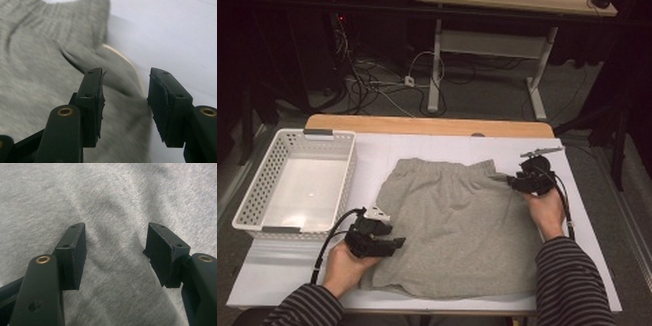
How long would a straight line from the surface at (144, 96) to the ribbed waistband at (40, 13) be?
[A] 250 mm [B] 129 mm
B

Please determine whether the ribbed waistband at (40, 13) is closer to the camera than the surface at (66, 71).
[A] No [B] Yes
A

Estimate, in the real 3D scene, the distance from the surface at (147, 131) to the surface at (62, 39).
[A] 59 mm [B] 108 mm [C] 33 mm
B

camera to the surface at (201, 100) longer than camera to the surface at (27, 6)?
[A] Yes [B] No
B

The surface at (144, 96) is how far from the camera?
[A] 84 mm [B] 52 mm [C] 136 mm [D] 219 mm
C

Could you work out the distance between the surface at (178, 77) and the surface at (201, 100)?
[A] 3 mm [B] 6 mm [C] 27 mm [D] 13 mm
C

